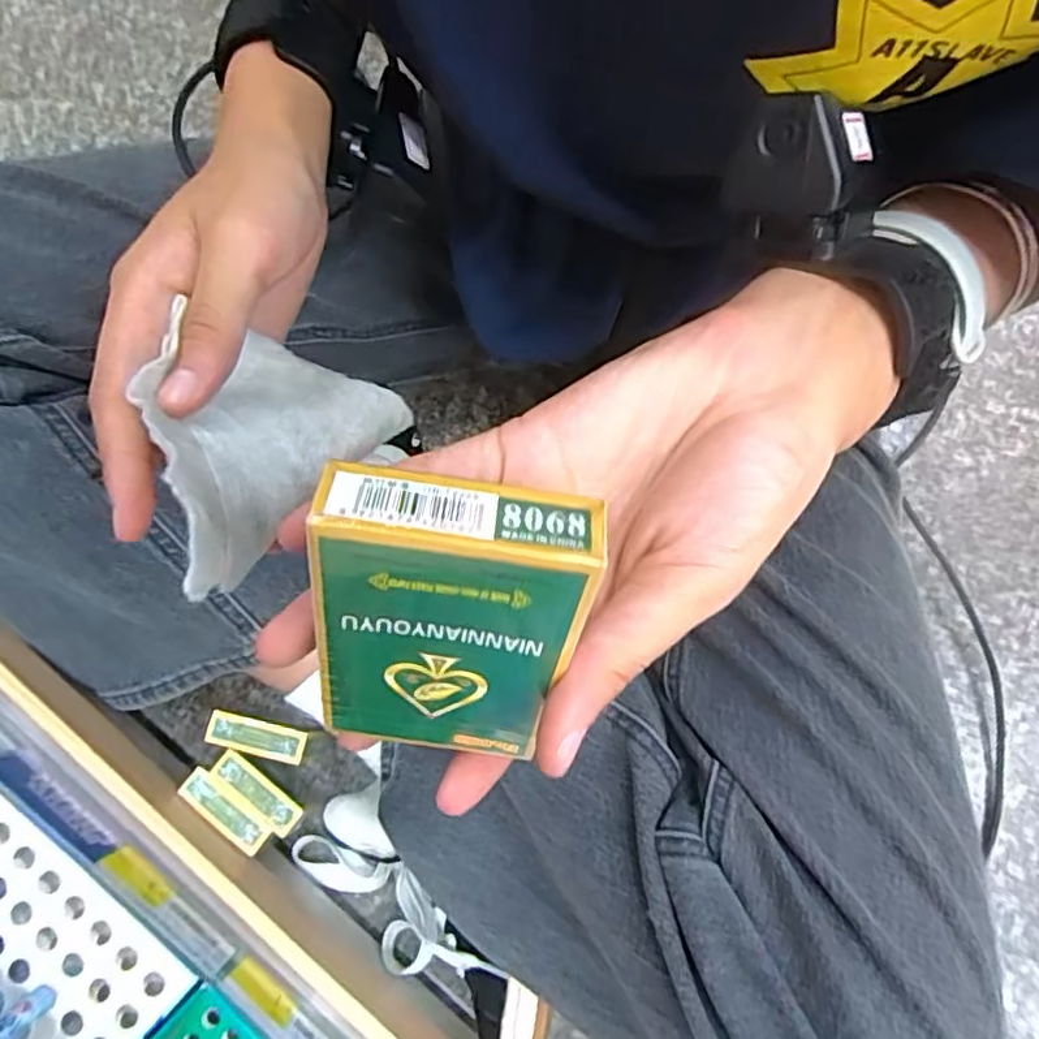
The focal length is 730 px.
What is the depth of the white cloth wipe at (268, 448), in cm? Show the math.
Opposite edges: (182, 594), (399, 395)
Physical size ≈ 10.0 cm
Size in pixels = √((399 − 182)² + (594 − 395)²) = 294 px
Depth = focal length × physical size / size in pixels = 730 × 10.0 / 294 = 24.8 cm
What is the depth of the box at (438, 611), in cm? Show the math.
Opposite edges: (307, 561), (606, 561)
Physical size ≈ 7.2 cm
Size in pixels = 606 − 307 = 299 px
Depth = focal length × physical size / size in pixels = 730 × 7.2 / 299 = 17.6 cm
